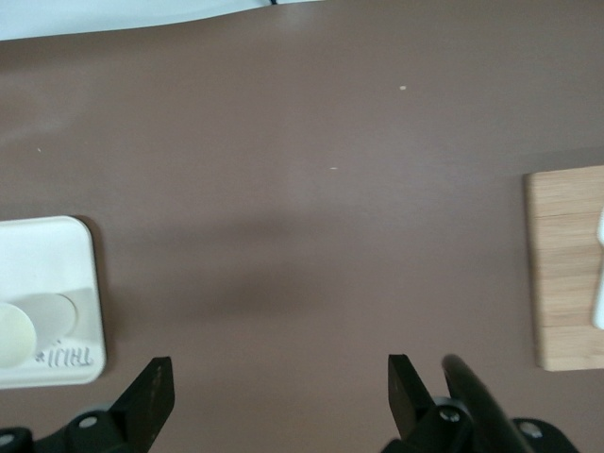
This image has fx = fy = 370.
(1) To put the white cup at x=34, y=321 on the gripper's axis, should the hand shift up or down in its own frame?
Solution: Down.
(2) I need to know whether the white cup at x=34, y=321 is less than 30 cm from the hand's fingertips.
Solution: No.
